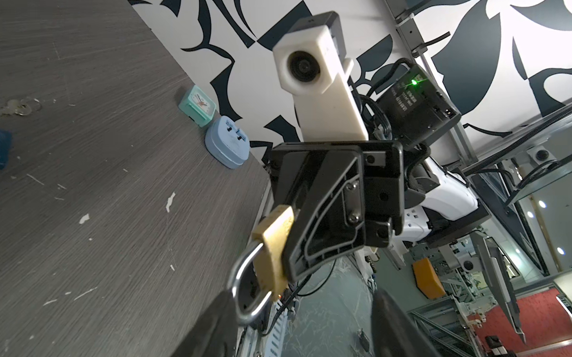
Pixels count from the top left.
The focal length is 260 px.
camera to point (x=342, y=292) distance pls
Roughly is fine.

72 cm from the camera.

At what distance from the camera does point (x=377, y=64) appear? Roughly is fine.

That's 59 cm.

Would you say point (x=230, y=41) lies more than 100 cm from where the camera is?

Nope.

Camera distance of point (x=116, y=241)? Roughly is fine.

The camera is 32 cm from point (x=116, y=241).

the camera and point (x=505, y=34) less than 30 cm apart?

Nope.

